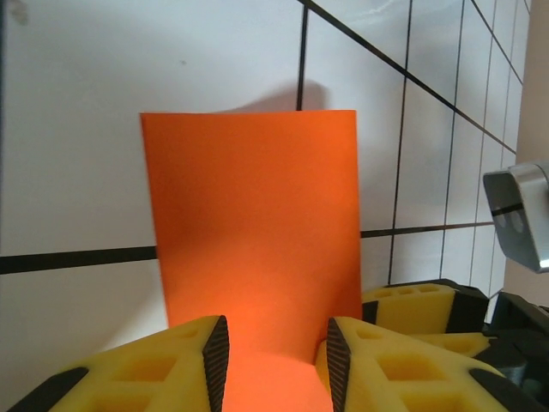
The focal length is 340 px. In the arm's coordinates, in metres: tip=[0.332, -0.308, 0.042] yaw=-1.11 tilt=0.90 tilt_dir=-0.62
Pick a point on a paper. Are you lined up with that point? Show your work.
Paper: at (253, 223)
Spot straight below the gripper: (208, 303)
Error right in the picture ≈ 0.017 m
Error up in the picture ≈ 0.026 m
Picture right, in the arm's axes = (cos(yaw), sin(yaw)) = (cos(-1.11), sin(-1.11)) = (0.445, -0.896)
Picture up, in the arm's axes = (-sin(yaw), cos(yaw)) = (0.896, 0.445)
Move = error right × picture right + error up × picture up = 0.017 × (0.445, -0.896) + 0.026 × (0.896, 0.445) = (0.031, -0.004) m
Target = tip + move = (0.332, -0.308) + (0.031, -0.004) = (0.363, -0.312) m
Length of the move = √(0.031² + (-0.004)²) = 0.031 m
Lined up (within 0.02 m)? 0.031 ≥ 0.02, so no
